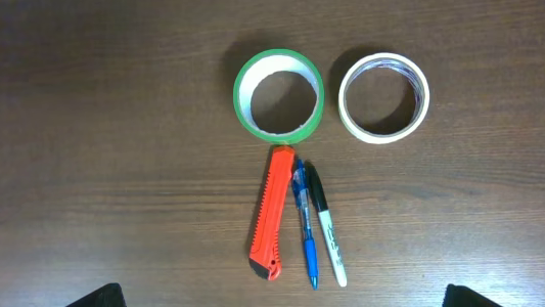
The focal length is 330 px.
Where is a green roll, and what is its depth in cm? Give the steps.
Pixel: (273, 61)
Edges: (278, 49), (278, 143)
Size in pixels = 143 - 49 = 94 px
True size ~ 9.2 cm
Depth = focal length * true size / size in pixels = 330 * 9.2 / 94 = 32.3 cm
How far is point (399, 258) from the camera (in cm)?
36.6
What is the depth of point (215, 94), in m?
0.384
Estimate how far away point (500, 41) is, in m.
0.352
